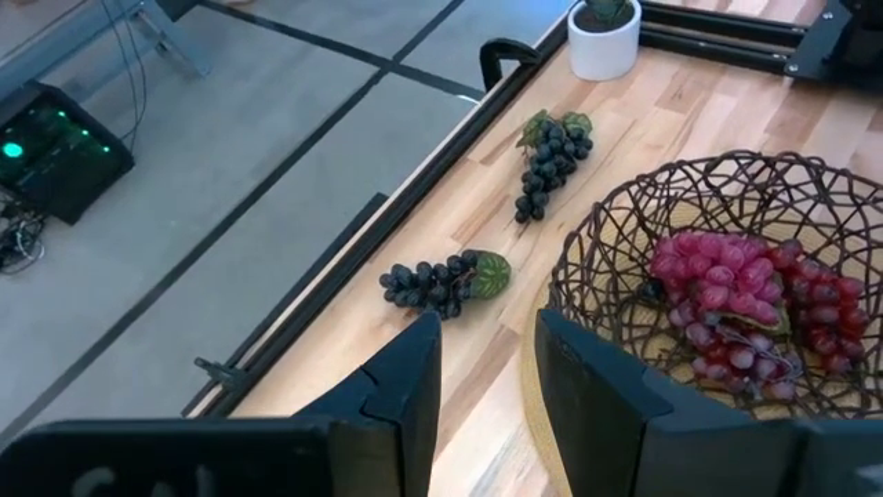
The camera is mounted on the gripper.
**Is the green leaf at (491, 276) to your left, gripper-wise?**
no

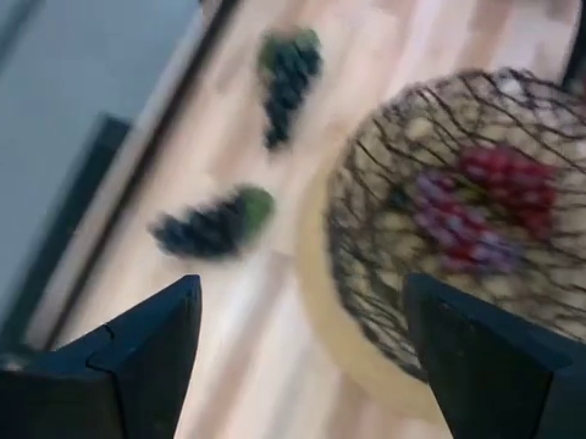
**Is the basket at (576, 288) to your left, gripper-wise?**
no

